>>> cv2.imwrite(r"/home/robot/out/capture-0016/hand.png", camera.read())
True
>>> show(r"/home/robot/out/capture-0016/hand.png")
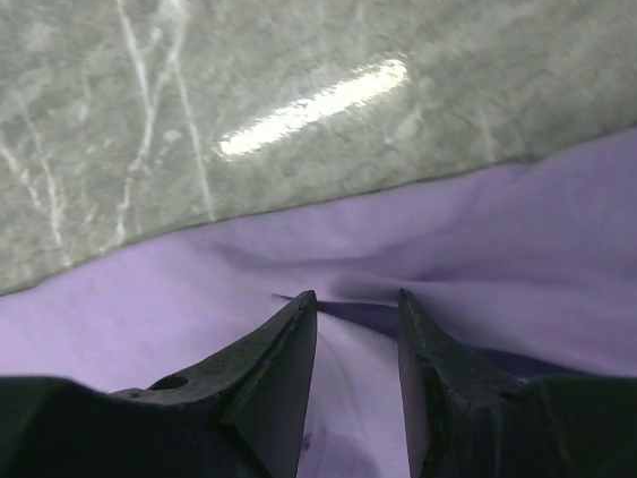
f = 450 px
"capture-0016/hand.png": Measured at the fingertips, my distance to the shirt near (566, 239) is 7.1 cm.
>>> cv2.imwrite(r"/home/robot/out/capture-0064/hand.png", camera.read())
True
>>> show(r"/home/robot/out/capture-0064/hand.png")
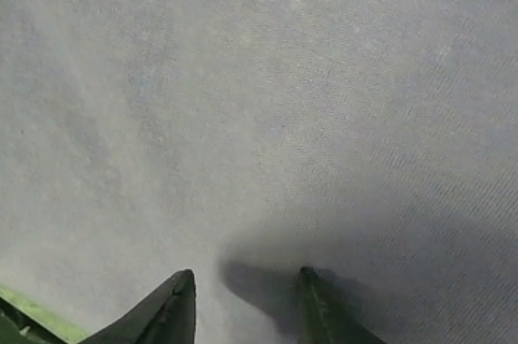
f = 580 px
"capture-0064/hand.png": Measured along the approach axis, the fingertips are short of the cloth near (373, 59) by 2.3 cm.
